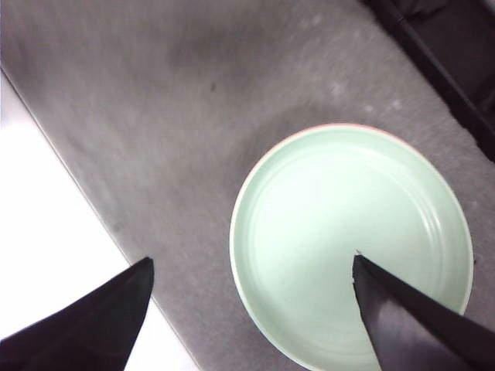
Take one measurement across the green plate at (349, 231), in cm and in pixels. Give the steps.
True span ≈ 20.2 cm
Edges: (248, 313), (443, 178)
Span in the image = √((443 - 248)² + (313 - 178)²) = 237 px
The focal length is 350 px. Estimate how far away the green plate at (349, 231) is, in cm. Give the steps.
Depth = focal length · true span / span in the image = 350 · 20.2 / 237 = 29.8 cm
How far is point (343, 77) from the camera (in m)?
0.364
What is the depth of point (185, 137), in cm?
33.1
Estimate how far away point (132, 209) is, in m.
0.311
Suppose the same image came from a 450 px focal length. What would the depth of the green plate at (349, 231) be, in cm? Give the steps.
Depth = focal length · true span / span in the image = 450 · 20.2 / 237 = 38.4 cm
